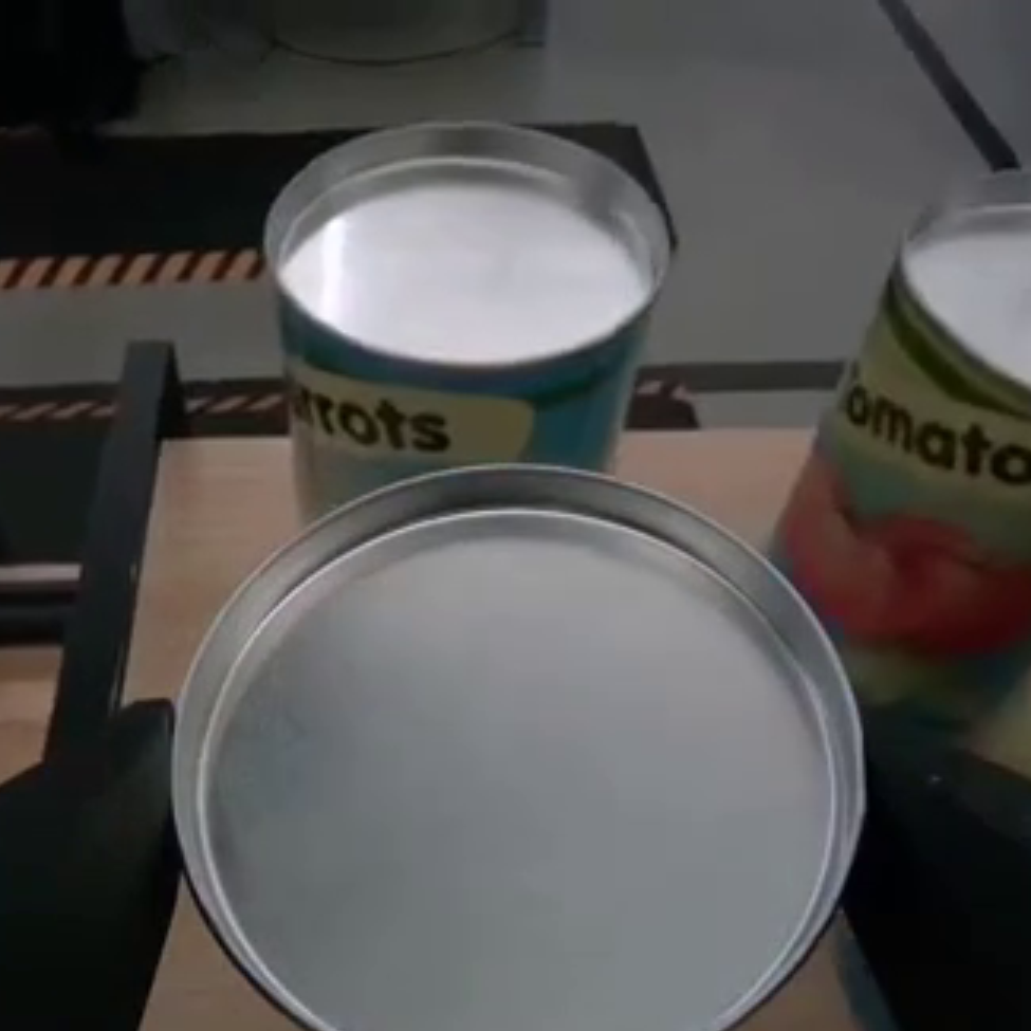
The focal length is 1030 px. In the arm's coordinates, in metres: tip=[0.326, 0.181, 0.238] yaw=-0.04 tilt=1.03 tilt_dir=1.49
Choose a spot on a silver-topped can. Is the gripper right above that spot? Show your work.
Silver-topped can: pixel (515, 778)
Where the gripper would land: (515, 759)
Gap right in the image ≈ -0.001 m
Gap up in the image ≈ -0.006 m
Image right, in the arm's axes = (cos(yaw), sin(yaw)) = (cos(-0.04), sin(-0.04)) = (0.999, -0.040)
Image up, in the arm's axes = (-sin(yaw), cos(yaw)) = (0.040, 0.999)
Move = gap right × image right + gap up × image up = -0.001 × (0.999, -0.040) + (-0.006) × (0.040, 0.999) = (-0.001, -0.006) m
Target = tip + move = (0.326, 0.181) + (-0.001, -0.006) = (0.325, 0.175) m
Distance to move = √((-0.001)² + (-0.006)²) = 0.006 m
Lined up (within 0.02 m)? 0.006 < 0.02, so yes
